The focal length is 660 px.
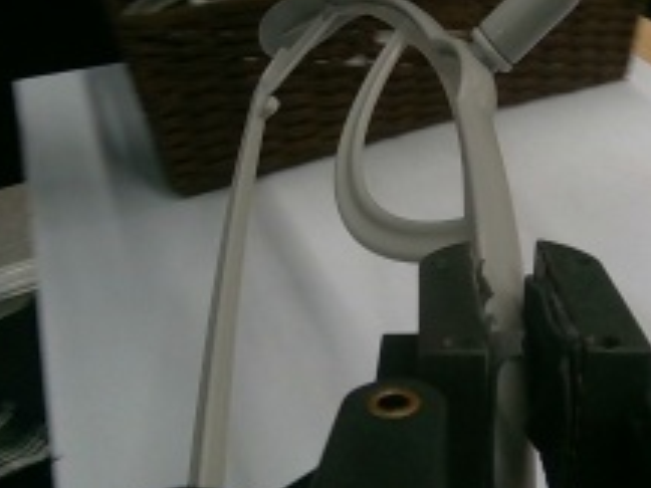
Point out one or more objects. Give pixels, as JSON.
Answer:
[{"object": "hanger", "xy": [483, 155]}]

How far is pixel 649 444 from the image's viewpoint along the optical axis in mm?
64

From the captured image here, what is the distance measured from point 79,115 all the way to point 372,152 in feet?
0.789

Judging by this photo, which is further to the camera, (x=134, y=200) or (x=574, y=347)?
(x=134, y=200)

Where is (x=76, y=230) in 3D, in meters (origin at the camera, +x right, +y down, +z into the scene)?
(-0.154, -0.008, 0.454)

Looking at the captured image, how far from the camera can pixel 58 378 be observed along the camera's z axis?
1.189ft

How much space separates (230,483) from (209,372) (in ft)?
0.197

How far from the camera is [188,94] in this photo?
1.384 feet

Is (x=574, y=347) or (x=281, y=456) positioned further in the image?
(x=281, y=456)

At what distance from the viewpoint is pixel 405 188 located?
0.443 meters

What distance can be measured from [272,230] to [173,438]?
15.0 centimetres

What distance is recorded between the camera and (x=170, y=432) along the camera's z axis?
327mm

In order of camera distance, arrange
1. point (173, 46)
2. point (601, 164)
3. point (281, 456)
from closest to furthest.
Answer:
point (281, 456) < point (173, 46) < point (601, 164)

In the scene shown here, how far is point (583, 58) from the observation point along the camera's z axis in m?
0.492

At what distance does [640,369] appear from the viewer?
71 millimetres

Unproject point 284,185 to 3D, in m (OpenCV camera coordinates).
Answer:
(-0.025, -0.040, 0.463)

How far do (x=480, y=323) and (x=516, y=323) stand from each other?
16 mm

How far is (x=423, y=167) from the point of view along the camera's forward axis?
0.458 m
